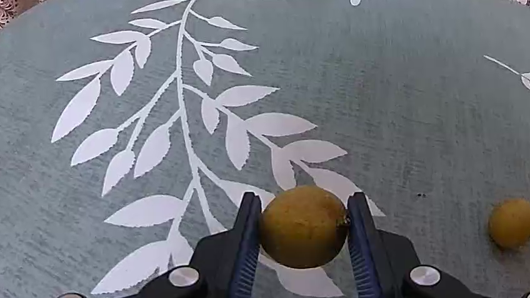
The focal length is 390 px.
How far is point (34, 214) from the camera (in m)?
0.143
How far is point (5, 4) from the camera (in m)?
0.567
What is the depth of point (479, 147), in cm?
22.3
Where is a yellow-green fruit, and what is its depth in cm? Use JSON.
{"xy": [303, 228], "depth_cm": 10.7}
